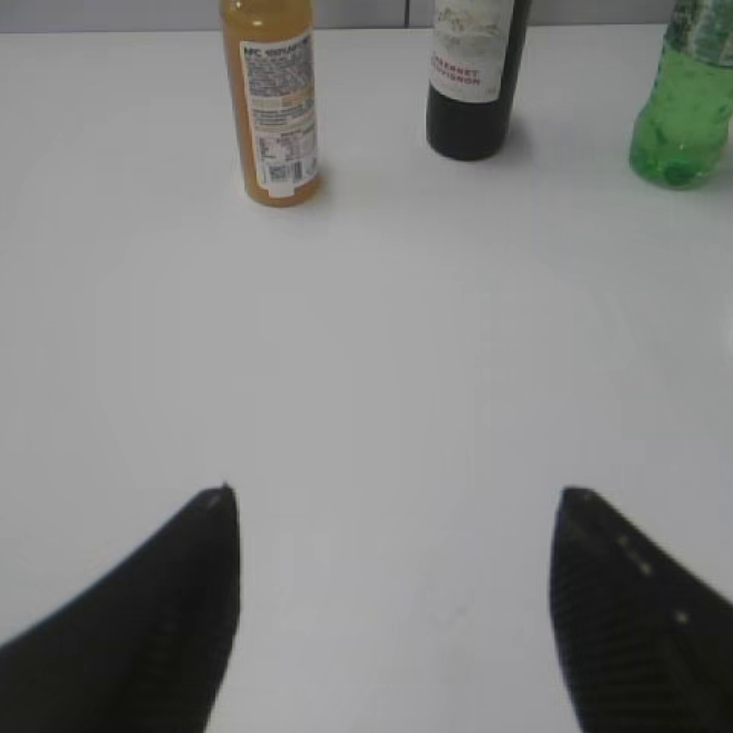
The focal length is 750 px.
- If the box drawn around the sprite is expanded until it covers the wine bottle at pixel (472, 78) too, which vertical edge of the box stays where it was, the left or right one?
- Right.
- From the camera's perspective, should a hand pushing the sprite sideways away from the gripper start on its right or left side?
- Left.
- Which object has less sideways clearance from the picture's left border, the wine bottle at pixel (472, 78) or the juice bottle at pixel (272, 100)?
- The juice bottle.
